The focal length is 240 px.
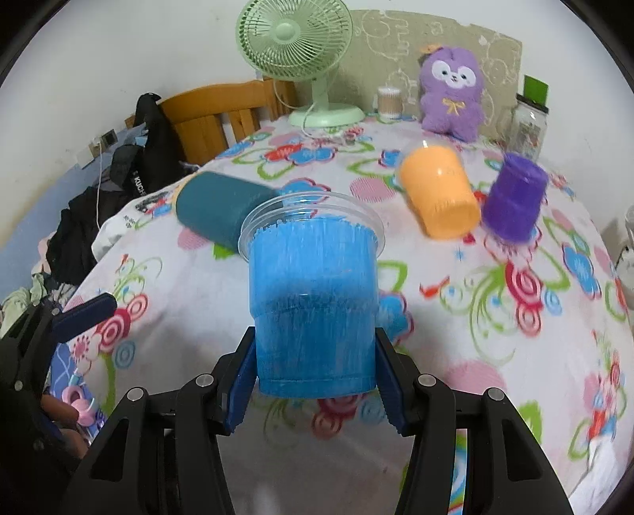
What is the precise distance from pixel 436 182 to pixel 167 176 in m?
0.925

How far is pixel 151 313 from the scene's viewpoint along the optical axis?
18.2 cm

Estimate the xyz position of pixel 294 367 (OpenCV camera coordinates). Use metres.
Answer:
(-0.008, 0.036, 0.086)

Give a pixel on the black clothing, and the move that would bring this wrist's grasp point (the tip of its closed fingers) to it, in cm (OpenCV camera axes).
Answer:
(139,184), offset (-63.6, -34.9, 54.4)

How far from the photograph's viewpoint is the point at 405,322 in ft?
0.516

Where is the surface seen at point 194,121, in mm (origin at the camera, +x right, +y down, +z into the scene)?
(-438, -543, 683)

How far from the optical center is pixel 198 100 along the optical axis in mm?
604

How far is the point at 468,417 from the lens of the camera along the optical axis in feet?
0.199

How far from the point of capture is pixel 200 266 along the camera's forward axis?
21.3 cm

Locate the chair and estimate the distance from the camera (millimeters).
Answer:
[214, 111], 627 millimeters

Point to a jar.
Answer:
(529, 127)

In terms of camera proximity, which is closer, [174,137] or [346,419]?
[346,419]

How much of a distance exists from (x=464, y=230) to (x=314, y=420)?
0.195m

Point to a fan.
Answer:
[295,40]

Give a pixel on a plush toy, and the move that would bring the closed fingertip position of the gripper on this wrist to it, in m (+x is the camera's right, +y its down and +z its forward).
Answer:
[452, 93], offset (0.260, -0.374, 0.187)

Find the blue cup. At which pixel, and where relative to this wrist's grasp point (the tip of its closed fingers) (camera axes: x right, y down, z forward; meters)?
(313, 309), offset (-0.002, -0.022, -0.040)

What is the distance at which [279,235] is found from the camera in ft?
0.326

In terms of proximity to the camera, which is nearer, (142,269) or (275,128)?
(142,269)

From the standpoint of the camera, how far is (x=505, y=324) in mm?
142

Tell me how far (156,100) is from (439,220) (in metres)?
1.069

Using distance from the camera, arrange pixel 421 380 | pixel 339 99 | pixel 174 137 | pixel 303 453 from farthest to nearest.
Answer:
pixel 174 137
pixel 339 99
pixel 303 453
pixel 421 380

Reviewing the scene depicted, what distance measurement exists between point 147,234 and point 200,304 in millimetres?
163

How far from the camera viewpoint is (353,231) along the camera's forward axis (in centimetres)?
10.1
